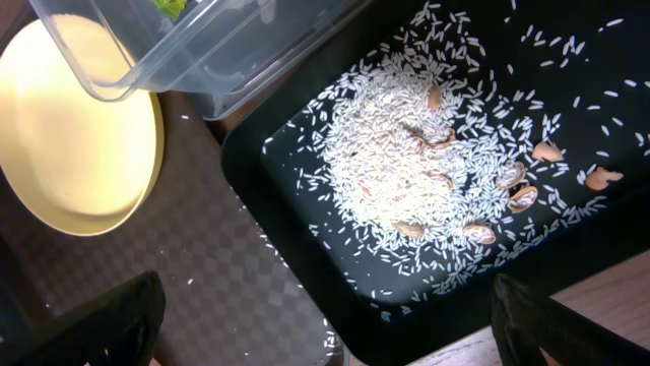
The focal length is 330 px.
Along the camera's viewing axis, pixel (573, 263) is 18 cm out.
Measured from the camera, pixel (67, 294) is 33 cm away.
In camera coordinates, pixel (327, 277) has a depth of 24 cm.
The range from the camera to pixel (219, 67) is 21 cm.
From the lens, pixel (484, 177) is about 21 cm away.
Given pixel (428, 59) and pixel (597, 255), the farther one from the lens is pixel (428, 59).
